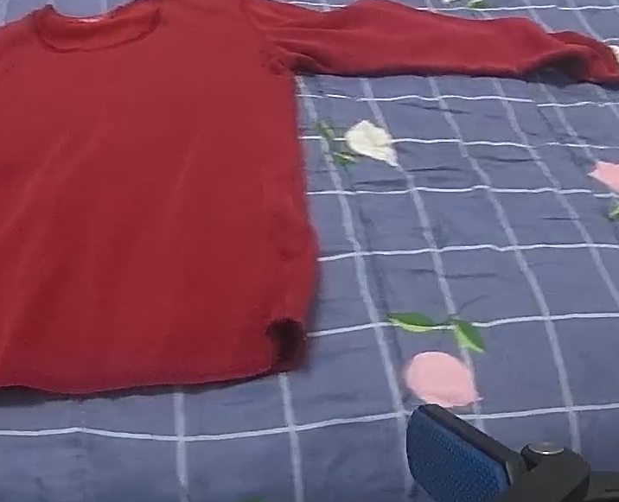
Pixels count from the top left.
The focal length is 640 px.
**Question:** Find the distance between the dark red long-sleeved shirt seen at x=96, y=196 and the camera. No need to be exact. Say it as you would aloud.
**Answer:** fifty-two centimetres

**Question:** Looking at this photo, is point x=37, y=376 farther from the camera than the blue checked quilt seen at x=494, y=196? True or false?
**Answer:** false

**Question:** What distance is point x=139, y=145 from the camera at? No need to be exact. Say it as you would aloud.
**Answer:** fifty-seven centimetres

**Question:** From where this photo was taken, how far away is point x=287, y=436? No need to be exact. Say it as you would aloud.
**Answer:** forty centimetres

